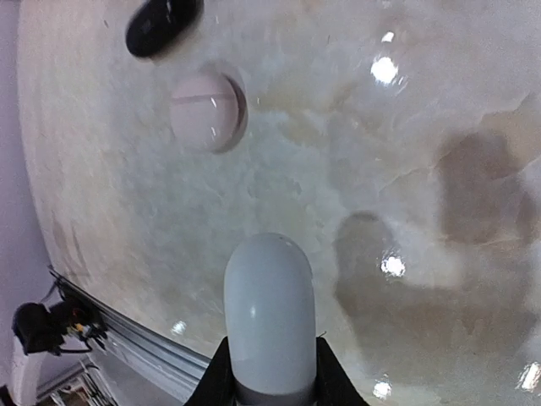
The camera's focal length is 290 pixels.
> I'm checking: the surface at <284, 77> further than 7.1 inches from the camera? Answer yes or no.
No
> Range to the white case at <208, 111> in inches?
It's roughly 6.0 inches from the lens.
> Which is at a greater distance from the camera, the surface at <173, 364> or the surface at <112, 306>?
The surface at <112, 306> is farther.
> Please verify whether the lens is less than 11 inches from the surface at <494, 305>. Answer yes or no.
Yes
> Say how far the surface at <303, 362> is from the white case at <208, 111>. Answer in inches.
Straight line: 5.2 inches.
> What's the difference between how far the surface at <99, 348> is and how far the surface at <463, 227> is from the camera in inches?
Roughly 15.2 inches farther from the camera.
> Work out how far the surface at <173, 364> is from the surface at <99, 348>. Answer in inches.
About 13.7 inches, straight-line.
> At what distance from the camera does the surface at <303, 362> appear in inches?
The depth is 2.8 inches.
